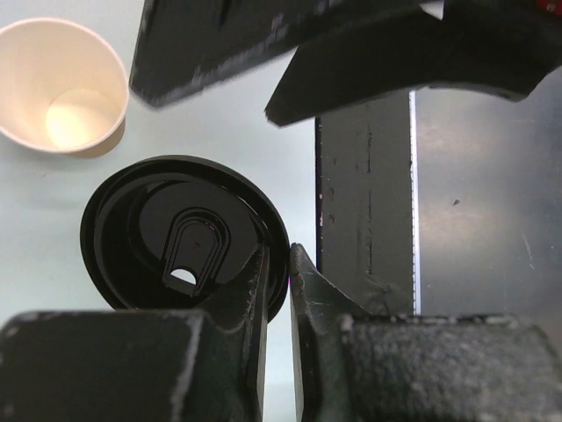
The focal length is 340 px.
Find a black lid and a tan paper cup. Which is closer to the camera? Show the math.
Black lid: pixel (170, 214), depth ≈ 16.1 cm
Tan paper cup: pixel (63, 78), depth ≈ 28.0 cm
Comparison: 16.1 < 28.0
Closer to the camera: black lid
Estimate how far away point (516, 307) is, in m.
0.455
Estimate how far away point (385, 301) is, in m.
0.392
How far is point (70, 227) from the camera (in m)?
0.300
